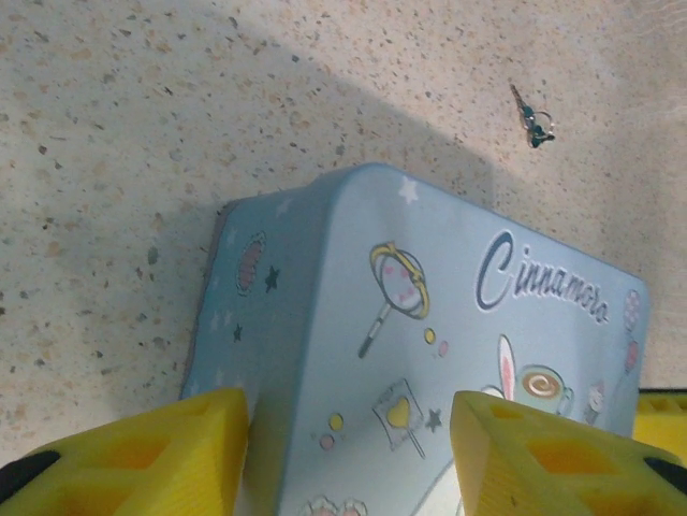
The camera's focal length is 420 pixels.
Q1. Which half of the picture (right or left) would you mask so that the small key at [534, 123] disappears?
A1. Right

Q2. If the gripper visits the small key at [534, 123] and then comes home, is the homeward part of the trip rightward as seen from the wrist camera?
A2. No

